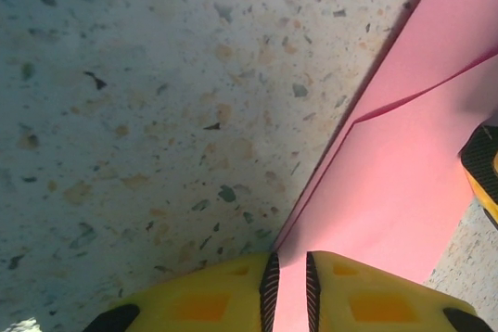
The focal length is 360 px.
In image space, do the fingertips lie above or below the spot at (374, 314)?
above
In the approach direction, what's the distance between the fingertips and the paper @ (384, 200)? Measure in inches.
0.9 inches
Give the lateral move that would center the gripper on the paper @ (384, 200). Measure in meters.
0.029 meters to the right
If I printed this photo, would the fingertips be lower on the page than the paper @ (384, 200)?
yes
